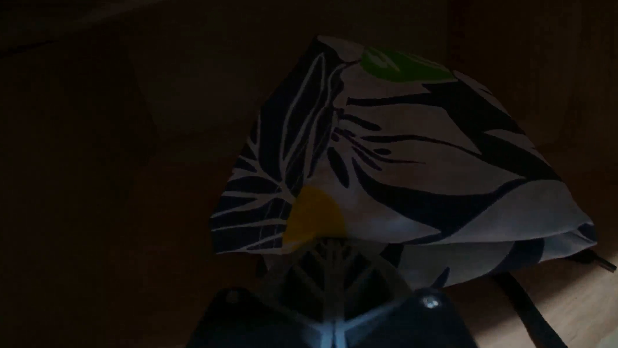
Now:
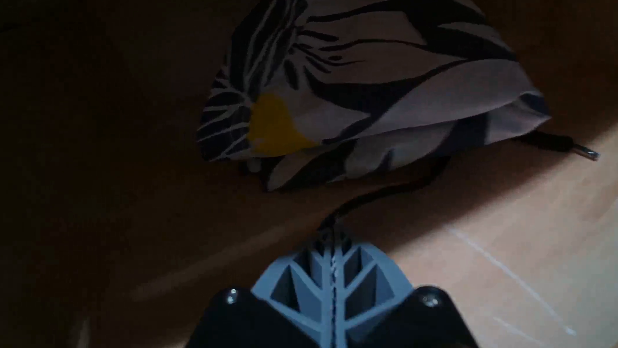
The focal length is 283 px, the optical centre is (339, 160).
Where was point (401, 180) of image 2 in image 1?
hidden
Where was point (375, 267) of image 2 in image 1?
on the gripper
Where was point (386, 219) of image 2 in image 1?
hidden
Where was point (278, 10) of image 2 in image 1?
[312, 89]
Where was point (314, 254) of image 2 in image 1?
on the gripper
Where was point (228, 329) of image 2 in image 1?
on the gripper
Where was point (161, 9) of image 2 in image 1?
[190, 44]
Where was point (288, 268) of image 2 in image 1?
on the gripper
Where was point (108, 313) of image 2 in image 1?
out of view
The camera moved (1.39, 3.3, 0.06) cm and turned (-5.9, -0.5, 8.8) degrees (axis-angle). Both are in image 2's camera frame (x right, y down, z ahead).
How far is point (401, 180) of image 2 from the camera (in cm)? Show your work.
In image 1: hidden, so can't triangulate
Depth by eye: about 13.3 cm
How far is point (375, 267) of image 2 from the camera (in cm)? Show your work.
In image 1: it moves with the camera, so can't triangulate
Depth by eye: about 9.2 cm
